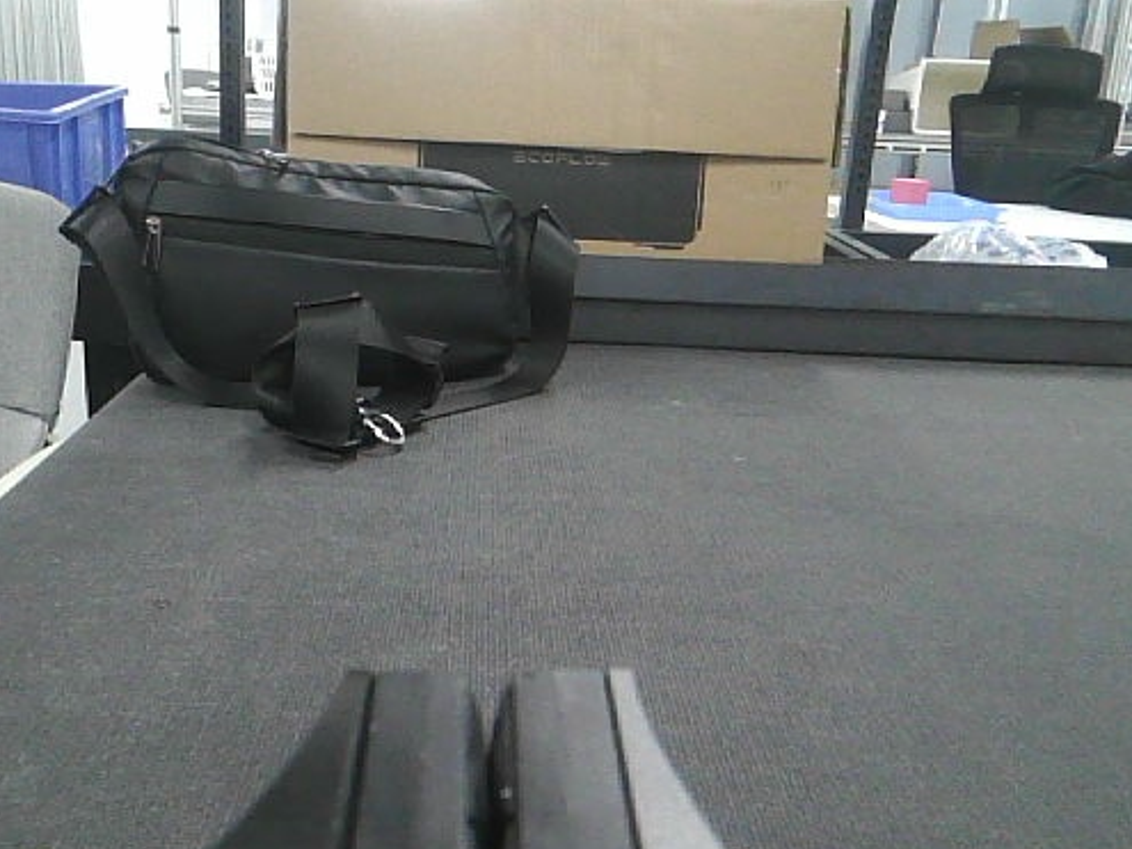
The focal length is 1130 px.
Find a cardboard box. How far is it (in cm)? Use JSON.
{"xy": [668, 117], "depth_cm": 89.3}
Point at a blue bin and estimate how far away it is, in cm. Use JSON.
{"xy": [53, 140], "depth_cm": 140.2}
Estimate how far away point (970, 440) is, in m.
0.73
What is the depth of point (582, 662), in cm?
44.3
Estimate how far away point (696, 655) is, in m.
0.45
